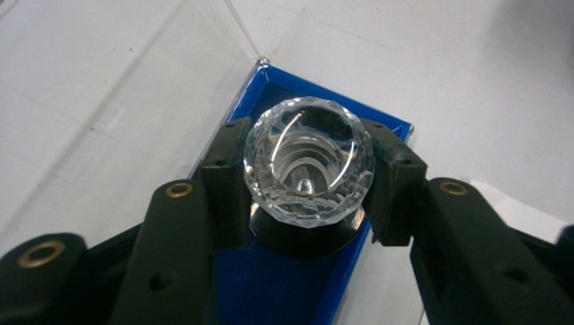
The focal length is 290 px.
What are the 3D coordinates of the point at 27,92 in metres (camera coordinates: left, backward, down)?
(0.150, -0.168, -0.041)

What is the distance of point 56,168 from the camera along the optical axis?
15.5 cm

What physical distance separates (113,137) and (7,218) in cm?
6.4

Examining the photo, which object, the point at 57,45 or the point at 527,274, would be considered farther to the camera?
the point at 57,45

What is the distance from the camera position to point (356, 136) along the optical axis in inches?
3.72

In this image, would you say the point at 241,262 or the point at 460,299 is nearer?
the point at 460,299

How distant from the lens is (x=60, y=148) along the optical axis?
15.8 cm

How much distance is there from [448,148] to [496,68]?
6.1cm

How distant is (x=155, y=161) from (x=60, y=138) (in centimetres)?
5.6

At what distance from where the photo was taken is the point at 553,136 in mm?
158

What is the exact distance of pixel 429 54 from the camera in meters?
0.17

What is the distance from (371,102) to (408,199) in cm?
9.5

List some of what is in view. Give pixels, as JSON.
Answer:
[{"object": "faceted crystal ball", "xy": [309, 159]}]

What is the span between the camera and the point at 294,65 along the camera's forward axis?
0.564 ft

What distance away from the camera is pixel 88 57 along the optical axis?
175 mm

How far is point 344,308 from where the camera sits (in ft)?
0.44

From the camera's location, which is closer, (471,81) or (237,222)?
(237,222)

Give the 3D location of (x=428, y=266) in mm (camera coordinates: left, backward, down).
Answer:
(-36, -74, 26)
